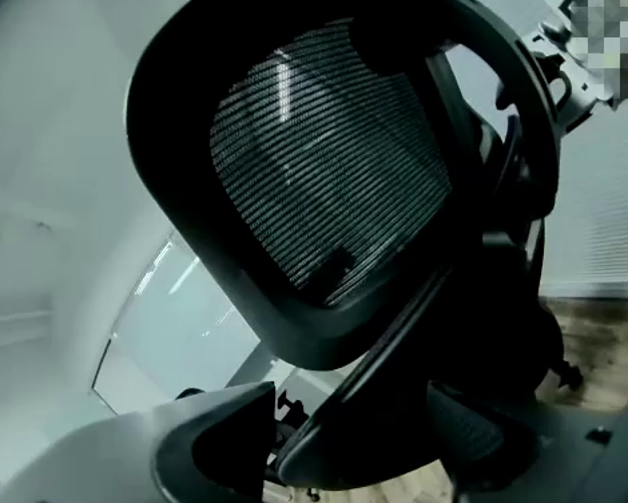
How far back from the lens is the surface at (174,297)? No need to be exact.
1.9 m.

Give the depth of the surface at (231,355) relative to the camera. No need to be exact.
1.8 m.

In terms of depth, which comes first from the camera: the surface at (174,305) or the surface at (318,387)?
The surface at (318,387).

